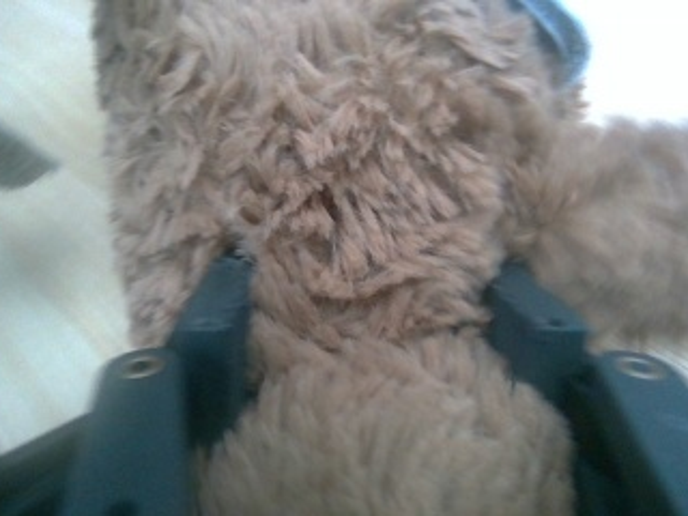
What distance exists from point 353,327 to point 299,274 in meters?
0.015

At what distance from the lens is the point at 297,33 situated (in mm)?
117

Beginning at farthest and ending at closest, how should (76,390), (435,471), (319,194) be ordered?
(76,390)
(319,194)
(435,471)

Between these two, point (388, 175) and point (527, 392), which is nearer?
point (527, 392)

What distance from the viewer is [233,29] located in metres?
0.116

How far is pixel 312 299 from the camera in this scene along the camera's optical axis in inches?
3.69

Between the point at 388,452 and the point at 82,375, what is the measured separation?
16.3 centimetres

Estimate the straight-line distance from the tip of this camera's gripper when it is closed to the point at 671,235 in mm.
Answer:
85

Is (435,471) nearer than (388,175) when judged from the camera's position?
Yes

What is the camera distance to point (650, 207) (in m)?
0.129

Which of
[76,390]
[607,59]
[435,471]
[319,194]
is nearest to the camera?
[435,471]

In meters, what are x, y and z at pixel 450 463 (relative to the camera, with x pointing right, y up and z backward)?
(0.017, -0.033, -0.075)

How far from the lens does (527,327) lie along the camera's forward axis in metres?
0.079

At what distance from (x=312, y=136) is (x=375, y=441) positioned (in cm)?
6.4

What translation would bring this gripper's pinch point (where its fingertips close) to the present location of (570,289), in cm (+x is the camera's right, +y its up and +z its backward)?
(5.5, -0.2, -1.0)

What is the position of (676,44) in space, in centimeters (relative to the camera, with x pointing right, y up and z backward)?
(18.4, 11.9, -26.7)

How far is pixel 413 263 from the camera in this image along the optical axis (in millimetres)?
96

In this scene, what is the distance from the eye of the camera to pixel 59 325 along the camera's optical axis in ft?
0.661

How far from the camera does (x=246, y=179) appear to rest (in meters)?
0.107

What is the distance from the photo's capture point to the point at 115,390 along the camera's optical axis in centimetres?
6.2

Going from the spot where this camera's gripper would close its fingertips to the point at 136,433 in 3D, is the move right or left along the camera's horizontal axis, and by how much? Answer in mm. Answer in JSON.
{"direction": "left", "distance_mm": 28}

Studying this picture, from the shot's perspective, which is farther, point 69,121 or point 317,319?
point 69,121

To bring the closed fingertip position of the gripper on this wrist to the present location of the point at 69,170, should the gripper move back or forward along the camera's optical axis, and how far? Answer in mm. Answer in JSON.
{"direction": "forward", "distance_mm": 140}

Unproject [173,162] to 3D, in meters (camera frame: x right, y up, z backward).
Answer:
(-0.042, 0.023, -0.111)

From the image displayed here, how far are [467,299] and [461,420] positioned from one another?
24mm
